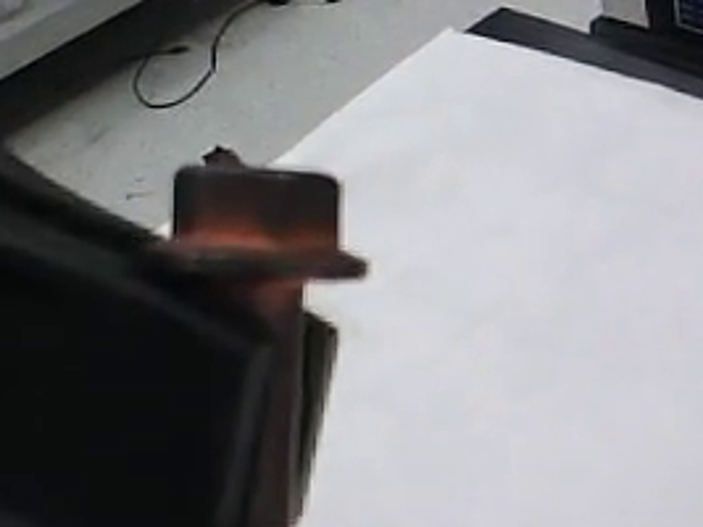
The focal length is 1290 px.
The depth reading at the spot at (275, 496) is 0.11 m.
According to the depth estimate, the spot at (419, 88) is 0.74 m from the camera.
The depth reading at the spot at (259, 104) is 2.12 m.
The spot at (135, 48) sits 2.40 m from the camera.
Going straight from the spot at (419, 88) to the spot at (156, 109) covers 1.51 m.
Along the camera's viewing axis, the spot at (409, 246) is 0.64 m out.
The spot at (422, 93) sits 0.74 m from the camera.
